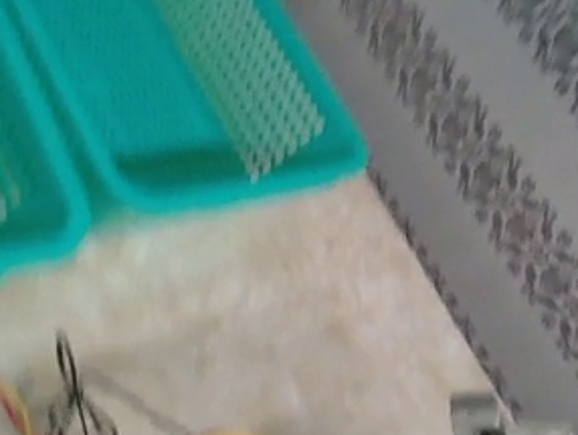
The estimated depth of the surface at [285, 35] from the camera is 25.3 inches.
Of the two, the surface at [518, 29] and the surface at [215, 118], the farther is the surface at [518, 29].
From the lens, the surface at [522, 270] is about 32.1 inches away.
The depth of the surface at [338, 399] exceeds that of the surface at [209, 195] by 5.6 inches.
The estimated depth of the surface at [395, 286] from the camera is 29.4 inches.
